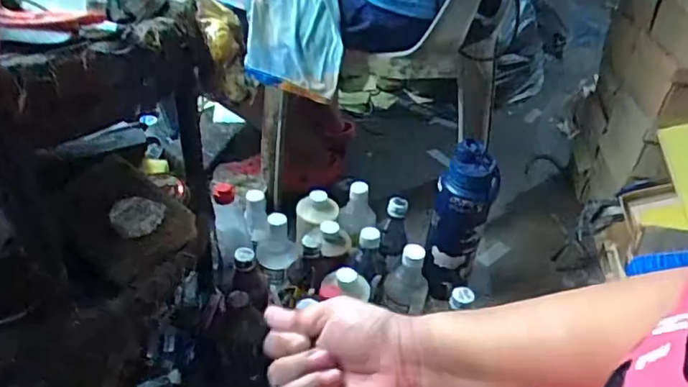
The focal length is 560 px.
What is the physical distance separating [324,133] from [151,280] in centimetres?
75.4

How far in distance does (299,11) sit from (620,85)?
691mm

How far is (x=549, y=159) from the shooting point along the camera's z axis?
1.37 m

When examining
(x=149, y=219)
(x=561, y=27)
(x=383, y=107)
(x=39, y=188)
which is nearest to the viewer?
(x=39, y=188)

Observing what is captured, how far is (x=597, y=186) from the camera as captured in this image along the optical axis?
121.6cm

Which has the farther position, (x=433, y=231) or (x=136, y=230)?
(x=433, y=231)

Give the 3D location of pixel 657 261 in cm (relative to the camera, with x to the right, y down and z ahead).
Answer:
(44.0, 9.5, 79.0)

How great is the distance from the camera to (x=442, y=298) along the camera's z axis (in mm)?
1008

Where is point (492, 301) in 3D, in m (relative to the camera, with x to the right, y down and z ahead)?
(0.275, 0.199, 1.044)

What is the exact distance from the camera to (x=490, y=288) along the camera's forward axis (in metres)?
1.05

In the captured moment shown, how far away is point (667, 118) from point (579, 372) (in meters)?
0.73

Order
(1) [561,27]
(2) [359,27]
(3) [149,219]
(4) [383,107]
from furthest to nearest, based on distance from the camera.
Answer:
(1) [561,27] > (4) [383,107] > (2) [359,27] > (3) [149,219]

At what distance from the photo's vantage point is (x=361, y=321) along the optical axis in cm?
38.0

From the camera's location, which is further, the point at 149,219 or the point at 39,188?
the point at 149,219

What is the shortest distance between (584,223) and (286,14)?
661mm

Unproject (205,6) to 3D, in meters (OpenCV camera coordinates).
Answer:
(-0.136, -0.183, 0.550)

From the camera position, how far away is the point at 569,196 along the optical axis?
131.0cm

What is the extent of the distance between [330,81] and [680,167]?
0.60 meters

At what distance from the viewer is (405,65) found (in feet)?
2.94

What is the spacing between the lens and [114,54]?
45.9 cm

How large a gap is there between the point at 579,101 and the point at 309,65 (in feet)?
3.10

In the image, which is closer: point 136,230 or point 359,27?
point 136,230

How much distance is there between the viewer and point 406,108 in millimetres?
1562
